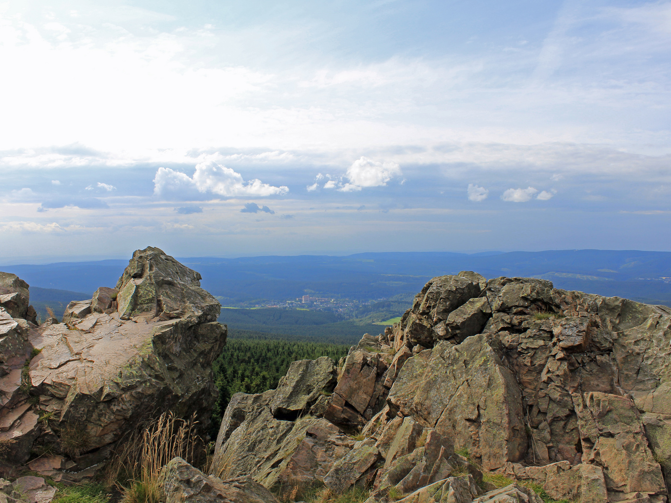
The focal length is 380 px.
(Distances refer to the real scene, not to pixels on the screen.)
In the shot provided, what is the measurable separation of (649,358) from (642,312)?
183 cm

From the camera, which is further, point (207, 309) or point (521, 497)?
point (207, 309)

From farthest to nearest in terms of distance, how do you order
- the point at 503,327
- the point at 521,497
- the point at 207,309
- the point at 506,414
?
the point at 207,309 > the point at 503,327 > the point at 506,414 > the point at 521,497

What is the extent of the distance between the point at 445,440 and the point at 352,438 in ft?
13.4

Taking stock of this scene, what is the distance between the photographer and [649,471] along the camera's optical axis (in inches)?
396

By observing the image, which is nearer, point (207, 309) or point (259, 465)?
point (259, 465)

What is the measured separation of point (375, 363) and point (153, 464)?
35.7ft

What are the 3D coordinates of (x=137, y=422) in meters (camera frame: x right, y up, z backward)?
(-7.19, -6.22, -13.50)

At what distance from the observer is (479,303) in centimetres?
1729

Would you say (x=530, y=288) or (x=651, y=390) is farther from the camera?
(x=530, y=288)

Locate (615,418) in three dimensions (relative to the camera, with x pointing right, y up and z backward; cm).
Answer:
(836, -502, -1163)

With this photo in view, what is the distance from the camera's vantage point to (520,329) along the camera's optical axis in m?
15.6

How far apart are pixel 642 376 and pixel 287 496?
1198 centimetres

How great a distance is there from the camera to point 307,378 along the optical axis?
20.1 m

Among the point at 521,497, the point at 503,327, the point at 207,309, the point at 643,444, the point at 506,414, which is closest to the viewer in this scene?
the point at 521,497

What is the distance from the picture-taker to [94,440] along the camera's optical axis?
491 inches

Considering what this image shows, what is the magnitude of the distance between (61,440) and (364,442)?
9.97m

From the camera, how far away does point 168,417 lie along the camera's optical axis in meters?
14.3

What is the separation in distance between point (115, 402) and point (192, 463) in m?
5.10

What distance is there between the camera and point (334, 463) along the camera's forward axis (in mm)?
12018

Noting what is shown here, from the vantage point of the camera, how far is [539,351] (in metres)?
14.4

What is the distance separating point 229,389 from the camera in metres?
37.4

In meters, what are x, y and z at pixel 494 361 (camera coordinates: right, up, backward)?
(5.75, -4.01, -13.99)
